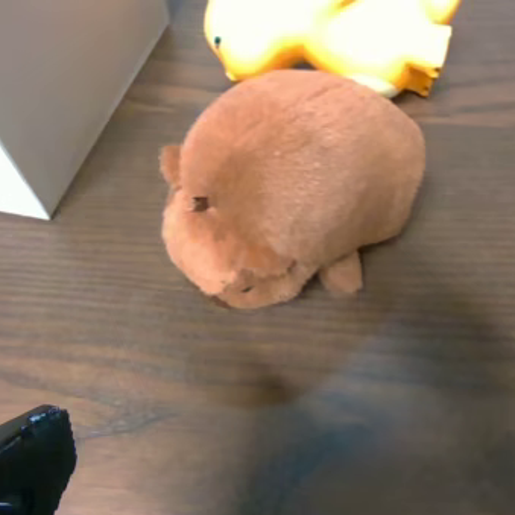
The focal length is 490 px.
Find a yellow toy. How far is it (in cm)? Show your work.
Pixel: (372, 40)
Edge pixels: (213, 48), (447, 48)
Size in pixels = 447 - 213 = 234 px
True size: about 12.6 cm
Distance = focal length * true size / size in pixels = 490 * 12.6 / 234 = 26.4 cm
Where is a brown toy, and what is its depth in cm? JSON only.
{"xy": [292, 172], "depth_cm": 17.4}
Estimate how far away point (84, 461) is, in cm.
18.7
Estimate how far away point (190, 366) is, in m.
0.21
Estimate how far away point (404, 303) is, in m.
0.23
